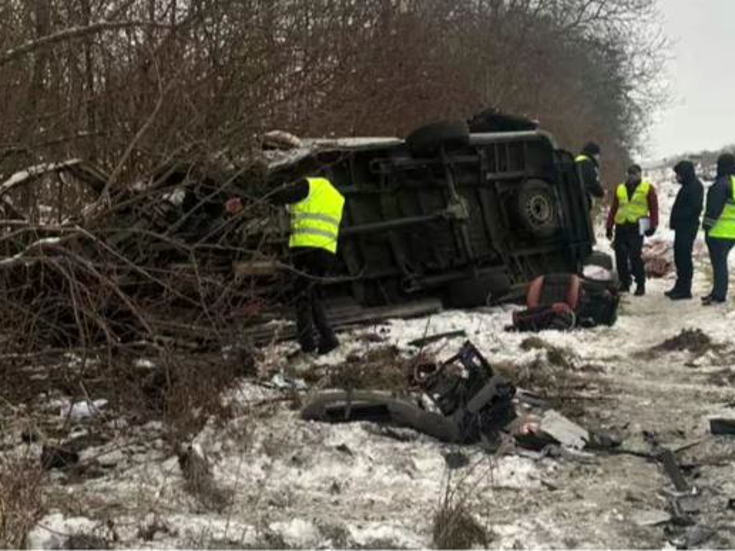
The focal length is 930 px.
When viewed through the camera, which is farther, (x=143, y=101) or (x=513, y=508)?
(x=143, y=101)

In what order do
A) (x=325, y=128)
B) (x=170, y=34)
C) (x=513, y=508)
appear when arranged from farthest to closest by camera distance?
(x=325, y=128), (x=170, y=34), (x=513, y=508)

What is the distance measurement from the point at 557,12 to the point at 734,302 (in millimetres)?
18310

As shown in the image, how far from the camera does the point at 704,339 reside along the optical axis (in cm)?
833

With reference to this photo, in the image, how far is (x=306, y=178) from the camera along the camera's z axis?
7.29 metres

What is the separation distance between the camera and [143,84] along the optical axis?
24.9ft

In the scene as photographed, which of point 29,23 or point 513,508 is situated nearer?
point 513,508

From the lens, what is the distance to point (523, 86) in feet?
79.5

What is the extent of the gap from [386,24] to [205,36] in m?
7.77

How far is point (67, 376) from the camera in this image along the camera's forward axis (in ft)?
16.0

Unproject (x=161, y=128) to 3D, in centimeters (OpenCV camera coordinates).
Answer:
(-152, -108, 687)

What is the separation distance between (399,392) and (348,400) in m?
0.63

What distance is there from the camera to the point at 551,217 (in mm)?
10285

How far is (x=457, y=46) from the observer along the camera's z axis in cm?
2092

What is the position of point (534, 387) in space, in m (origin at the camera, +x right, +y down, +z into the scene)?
(1.22, 0.82, 6.71)

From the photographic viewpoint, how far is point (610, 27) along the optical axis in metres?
28.3

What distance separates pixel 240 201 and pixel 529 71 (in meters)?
19.6

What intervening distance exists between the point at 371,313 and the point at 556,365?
6.85 feet

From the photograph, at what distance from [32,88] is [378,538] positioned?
5060 millimetres

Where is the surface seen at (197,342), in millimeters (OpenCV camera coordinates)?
(-1034, 407, 5662)

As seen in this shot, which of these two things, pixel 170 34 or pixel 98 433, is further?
pixel 170 34

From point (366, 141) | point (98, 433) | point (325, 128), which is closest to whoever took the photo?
point (98, 433)

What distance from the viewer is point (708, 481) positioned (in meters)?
4.75
